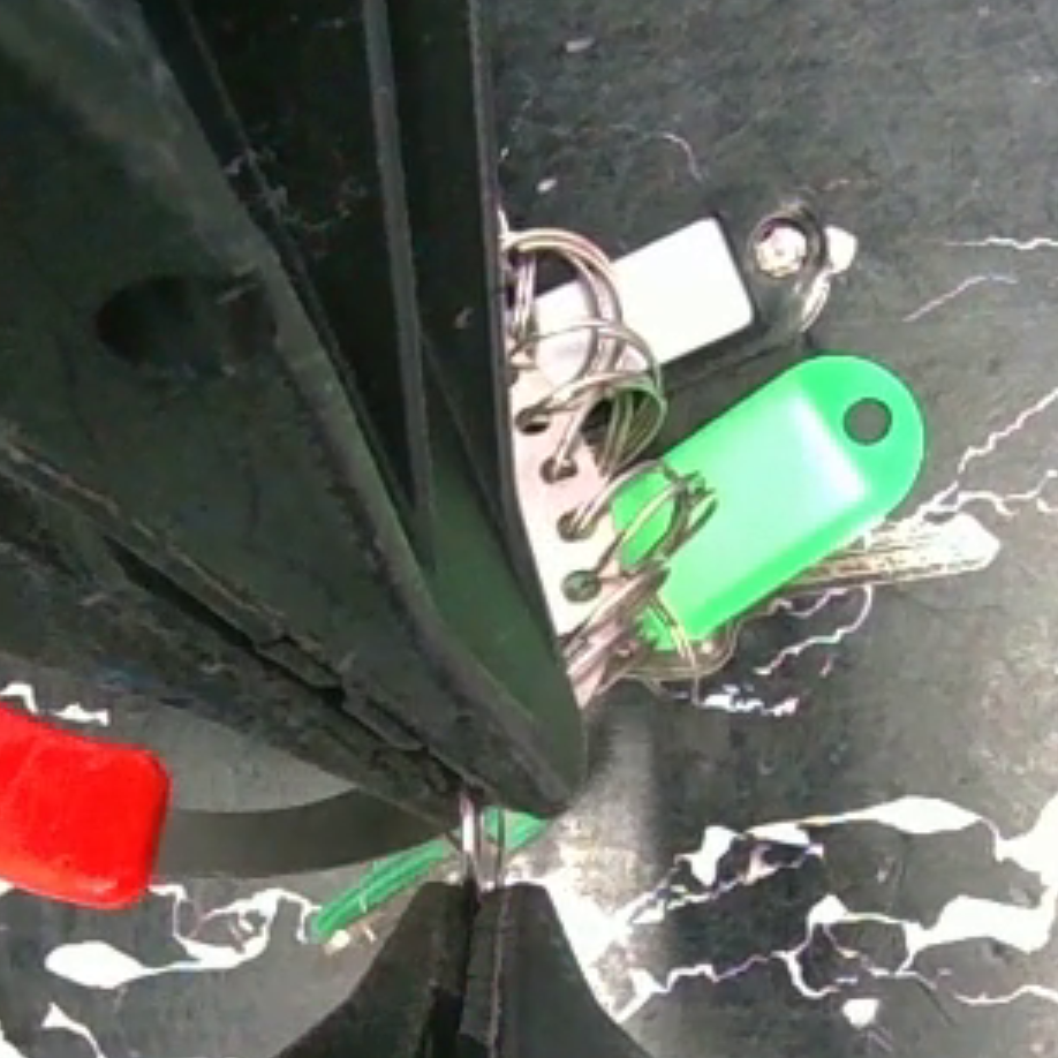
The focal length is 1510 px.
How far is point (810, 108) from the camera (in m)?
0.188
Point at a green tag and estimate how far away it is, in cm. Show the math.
Location: (803, 461)
Edges: (672, 556), (908, 394)
Span in the image = √((908 − 672)² + (556 − 394)²) = 286 px
Real span ≈ 3.6 cm
Depth = focal length × real span / span in the image = 1510 × 3.6 / 286 = 19.0 cm
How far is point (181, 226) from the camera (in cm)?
6.4
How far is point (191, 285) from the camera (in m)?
0.070
